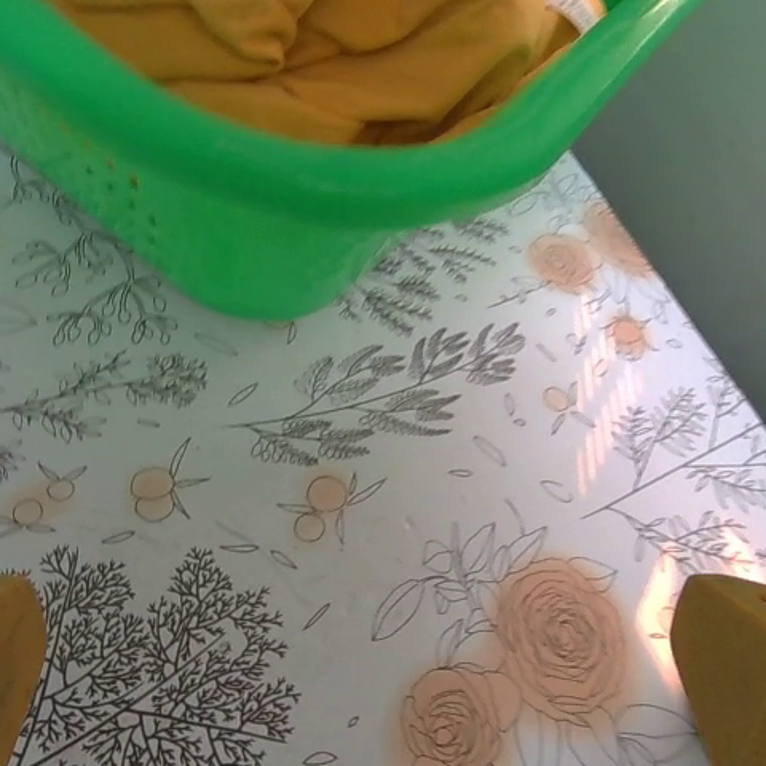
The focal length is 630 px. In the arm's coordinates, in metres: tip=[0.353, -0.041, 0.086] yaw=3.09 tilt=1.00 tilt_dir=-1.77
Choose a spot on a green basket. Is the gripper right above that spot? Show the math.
Green basket: pixel (222, 200)
Going straight down, the gripper lands at: (290, 664)
Offset right in the image: about -0.027 m
Offset up in the image: about 0.062 m
Image right, in the arm's axes = (cos(yaw), sin(yaw)) = (cos(3.09), sin(3.09)) = (-0.999, 0.052)
Image up, in the arm's axes = (-sin(yaw), cos(yaw)) = (-0.052, -0.999)
Move = offset right * image right + offset up * image up = -0.027 * (-0.999, 0.052) + 0.062 * (-0.052, -0.999) = (0.024, -0.063) m
New position = tip + move = (0.353, -0.041) + (0.024, -0.063) = (0.377, -0.104) m
Distance to move = sqrt(0.024^2 + (-0.063)^2) = 0.067 m
Lined up (within 0.02 m)? 0.067 >= 0.02, so no
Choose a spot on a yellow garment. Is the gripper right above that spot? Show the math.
Yellow garment: pixel (311, 71)
Going straight down, the gripper lands at: (290, 664)
Offset right in the image: about -0.007 m (measured parallel to the ground, though from here the point appears right of the landing spot)
Offset up in the image: about 0.176 m
Image right, in the arm's axes = (cos(yaw), sin(yaw)) = (cos(3.09), sin(3.09)) = (-0.999, 0.052)
Image up, in the arm's axes = (-sin(yaw), cos(yaw)) = (-0.052, -0.999)
Move = offset right * image right + offset up * image up = -0.007 * (-0.999, 0.052) + 0.176 * (-0.052, -0.999) = (-0.002, -0.176) m
New position = tip + move = (0.353, -0.041) + (-0.002, -0.176) = (0.351, -0.217) m
Distance to move = sqrt((-0.002)^2 + (-0.176)^2) = 0.176 m
Lined up (within 0.02 m)? 0.176 >= 0.02, so no
